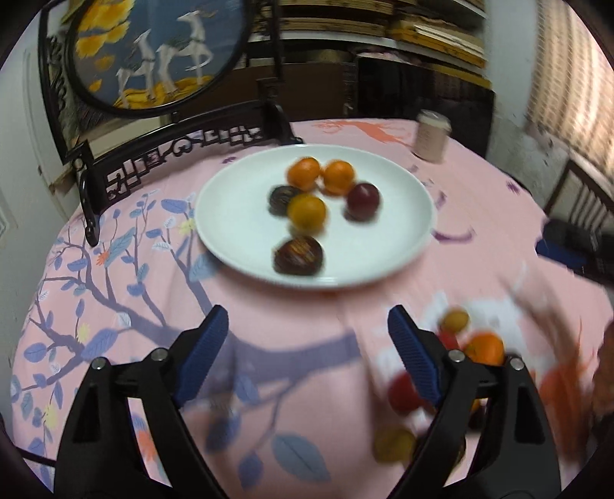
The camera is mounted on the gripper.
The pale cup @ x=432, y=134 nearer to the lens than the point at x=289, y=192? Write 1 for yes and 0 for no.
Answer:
0
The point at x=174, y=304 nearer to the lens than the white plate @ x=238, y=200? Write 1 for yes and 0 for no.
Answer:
1
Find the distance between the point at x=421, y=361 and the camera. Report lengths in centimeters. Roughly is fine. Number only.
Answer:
7
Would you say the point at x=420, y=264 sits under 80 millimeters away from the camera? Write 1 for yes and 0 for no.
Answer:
0
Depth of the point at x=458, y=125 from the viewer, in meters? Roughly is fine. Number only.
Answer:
1.33
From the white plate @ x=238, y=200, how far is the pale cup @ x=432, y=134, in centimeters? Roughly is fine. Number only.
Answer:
35
